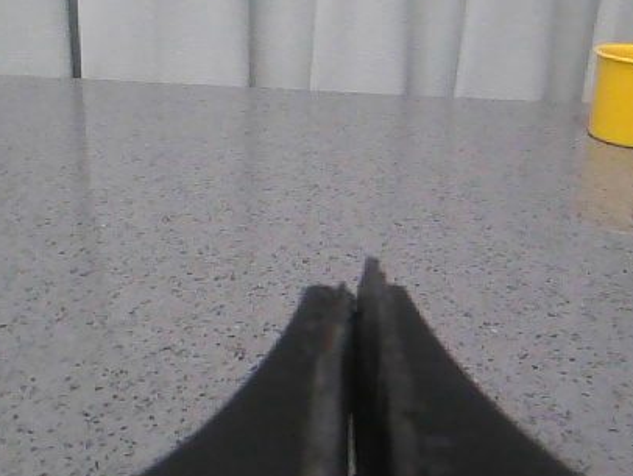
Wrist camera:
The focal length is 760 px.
what depth is the spot at pixel column 137, row 381 at
(in meters)
Answer:
0.288 m.
What's the range from the camera to the spot at pixel column 66, row 453? (in meters)
Answer:
0.253 m.
Distance of the spot at pixel column 342, row 244 from the lens? (in meters)
Answer:
0.398 m.
Please tell me the depth of the spot at pixel column 203, row 227 as seen from the camera. (in meters)
Answer:
0.415 m.
Distance of the spot at pixel column 311, row 242 from the lens? (in meters)
Answer:
0.399 m.
Please tell me the depth of the spot at pixel column 577, row 295 as seen from the camera. (in meters)
Answer:
0.353 m.
